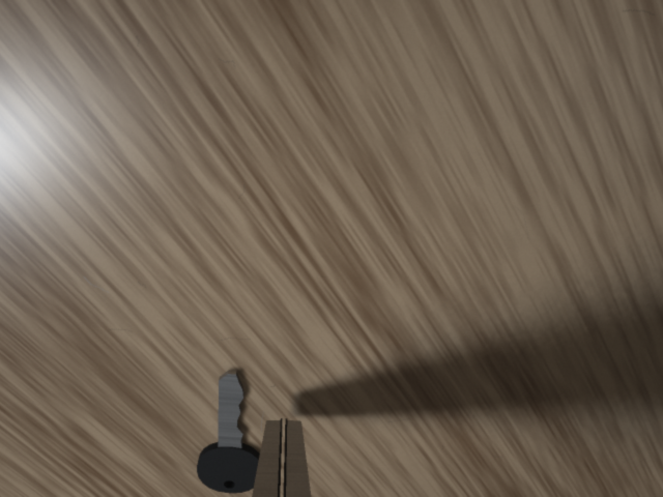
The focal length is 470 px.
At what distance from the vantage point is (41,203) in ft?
0.38

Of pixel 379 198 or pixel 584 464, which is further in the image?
pixel 584 464

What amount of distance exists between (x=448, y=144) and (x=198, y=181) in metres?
0.06

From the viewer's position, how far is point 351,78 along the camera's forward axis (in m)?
0.11

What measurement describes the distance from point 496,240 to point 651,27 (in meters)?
0.06

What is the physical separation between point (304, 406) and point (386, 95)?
0.10 metres

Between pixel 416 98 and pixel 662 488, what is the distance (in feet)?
0.55

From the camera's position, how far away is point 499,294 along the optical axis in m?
0.14

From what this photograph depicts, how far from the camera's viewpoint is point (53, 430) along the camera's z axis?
0.496ft

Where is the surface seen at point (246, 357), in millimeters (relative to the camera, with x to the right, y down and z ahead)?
(-26, 33, 141)

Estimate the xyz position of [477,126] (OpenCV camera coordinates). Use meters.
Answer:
(0.035, -0.029, 0.114)

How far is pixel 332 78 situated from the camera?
0.11m

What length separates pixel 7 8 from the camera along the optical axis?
3.82 inches

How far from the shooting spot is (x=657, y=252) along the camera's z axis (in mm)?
131

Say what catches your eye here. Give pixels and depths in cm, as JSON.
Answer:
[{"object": "key", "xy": [230, 444], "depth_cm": 15.4}]

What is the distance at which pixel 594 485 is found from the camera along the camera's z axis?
0.566 feet
